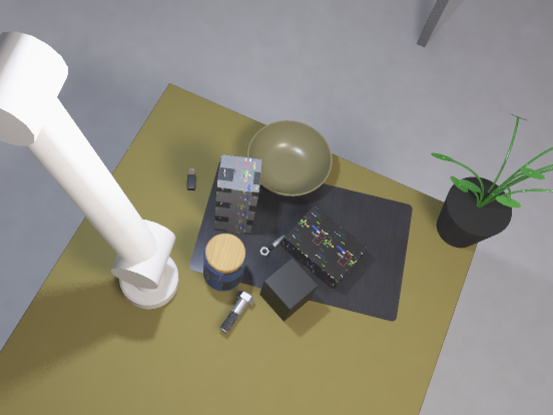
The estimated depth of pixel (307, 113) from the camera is 2.41 m.
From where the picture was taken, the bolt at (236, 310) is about 1.20 m away.
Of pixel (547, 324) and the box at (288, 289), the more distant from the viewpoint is pixel (547, 324).
